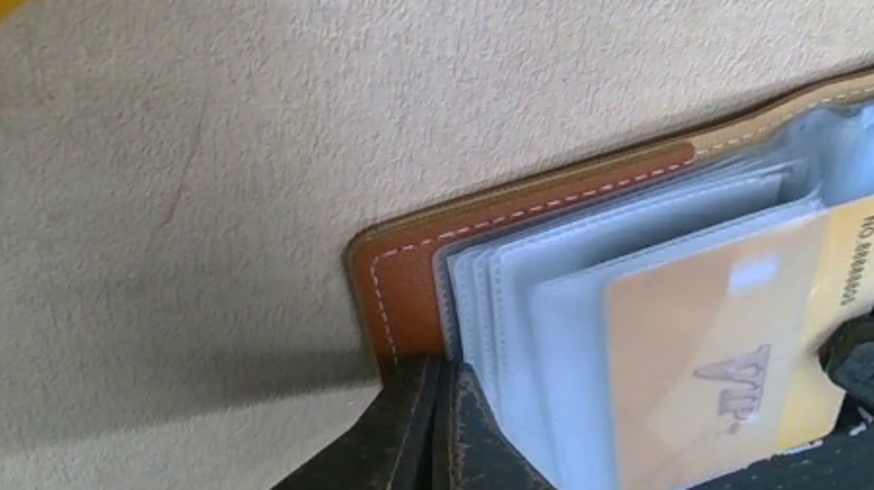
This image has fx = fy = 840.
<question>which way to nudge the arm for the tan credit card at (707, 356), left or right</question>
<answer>Right.</answer>
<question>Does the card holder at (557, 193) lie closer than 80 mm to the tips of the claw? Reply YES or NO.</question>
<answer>YES.</answer>
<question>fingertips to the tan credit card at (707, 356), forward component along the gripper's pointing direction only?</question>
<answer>Around 0.4 in.</answer>
